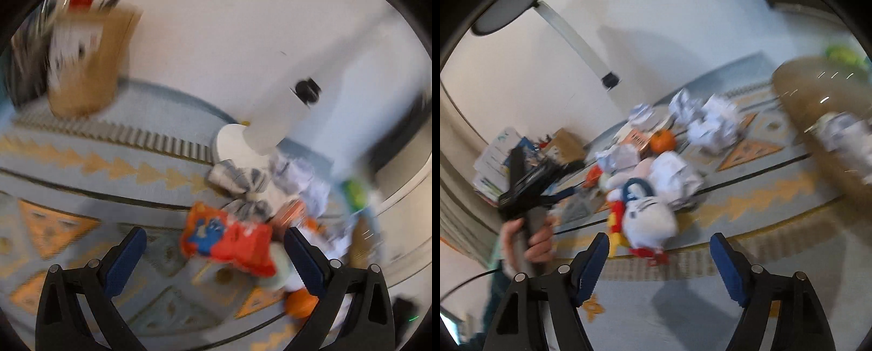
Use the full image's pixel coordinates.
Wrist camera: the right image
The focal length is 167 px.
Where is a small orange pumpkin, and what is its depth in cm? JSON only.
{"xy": [663, 140], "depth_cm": 22.4}
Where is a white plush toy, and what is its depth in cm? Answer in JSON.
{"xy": [648, 218], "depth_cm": 12.6}
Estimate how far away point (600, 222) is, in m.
0.237
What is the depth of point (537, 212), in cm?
20.5
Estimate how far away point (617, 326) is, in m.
0.123
